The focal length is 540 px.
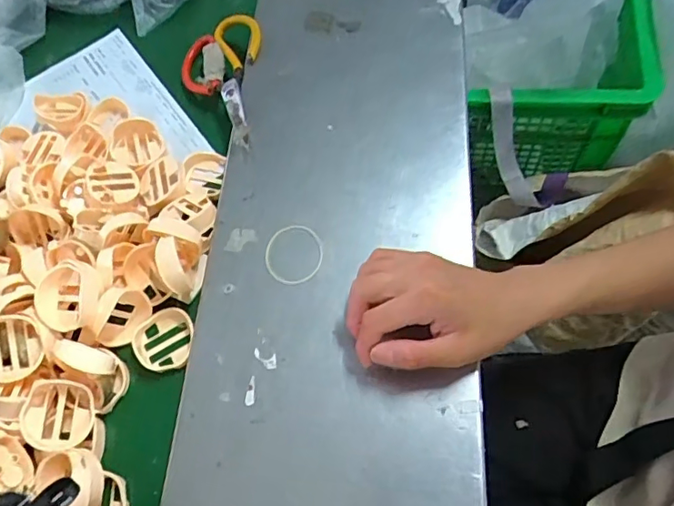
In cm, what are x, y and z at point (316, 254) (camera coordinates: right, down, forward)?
(-1.8, 0.1, 48.6)

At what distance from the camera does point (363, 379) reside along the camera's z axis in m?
0.437

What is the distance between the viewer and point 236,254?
0.497 metres

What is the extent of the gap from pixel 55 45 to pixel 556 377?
729 millimetres

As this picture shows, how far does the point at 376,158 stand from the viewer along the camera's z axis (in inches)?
20.92

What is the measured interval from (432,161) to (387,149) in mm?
44

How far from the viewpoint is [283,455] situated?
0.416m

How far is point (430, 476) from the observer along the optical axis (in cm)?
40.2

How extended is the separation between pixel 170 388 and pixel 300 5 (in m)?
0.470

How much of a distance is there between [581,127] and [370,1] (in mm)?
381

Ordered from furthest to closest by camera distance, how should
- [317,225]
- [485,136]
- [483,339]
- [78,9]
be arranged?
[485,136]
[78,9]
[317,225]
[483,339]

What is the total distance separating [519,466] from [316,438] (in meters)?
0.203

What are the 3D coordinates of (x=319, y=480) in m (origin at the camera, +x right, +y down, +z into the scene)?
(-0.013, 0.171, 0.406)

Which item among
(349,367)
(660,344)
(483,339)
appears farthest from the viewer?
(660,344)

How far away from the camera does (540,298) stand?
41.7 cm

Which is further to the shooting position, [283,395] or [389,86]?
[389,86]

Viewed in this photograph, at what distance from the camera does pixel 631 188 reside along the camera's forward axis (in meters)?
0.710

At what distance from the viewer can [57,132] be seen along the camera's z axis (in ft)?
1.987

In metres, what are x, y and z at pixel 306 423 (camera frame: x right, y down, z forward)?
(-0.025, 0.134, 0.426)

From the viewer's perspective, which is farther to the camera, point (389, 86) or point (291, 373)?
point (389, 86)

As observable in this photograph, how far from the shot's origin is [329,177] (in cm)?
52.6
